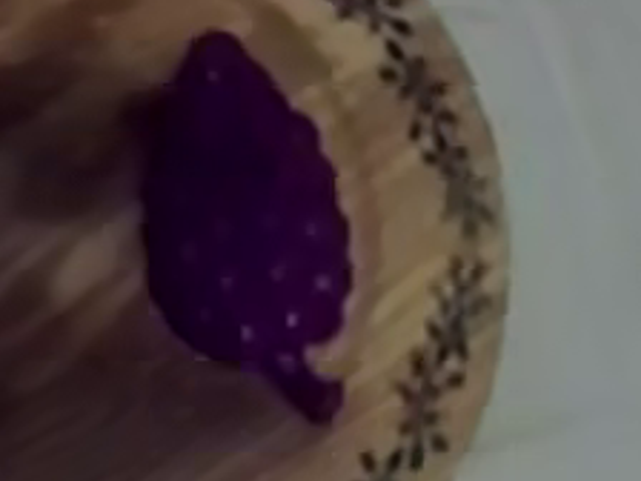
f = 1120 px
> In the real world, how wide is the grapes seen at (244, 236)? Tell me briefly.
Roughly 2.5in.
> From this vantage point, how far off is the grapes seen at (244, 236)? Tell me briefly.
Looks like 12.6in.
